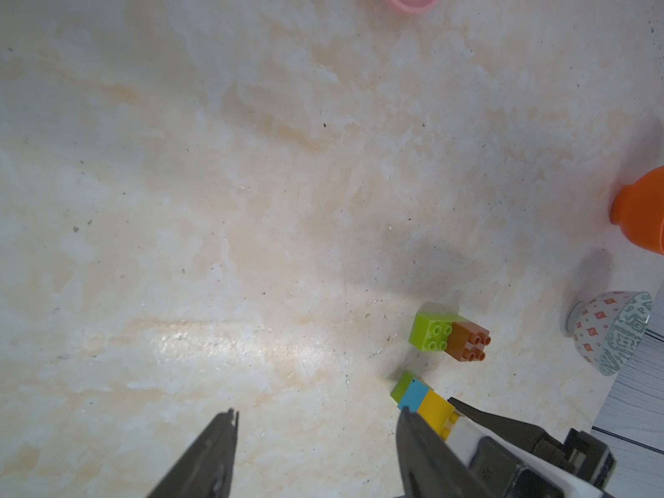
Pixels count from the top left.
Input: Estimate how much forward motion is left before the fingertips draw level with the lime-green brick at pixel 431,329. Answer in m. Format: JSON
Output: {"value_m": 0.151}
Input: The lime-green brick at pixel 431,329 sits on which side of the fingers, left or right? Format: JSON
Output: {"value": "right"}
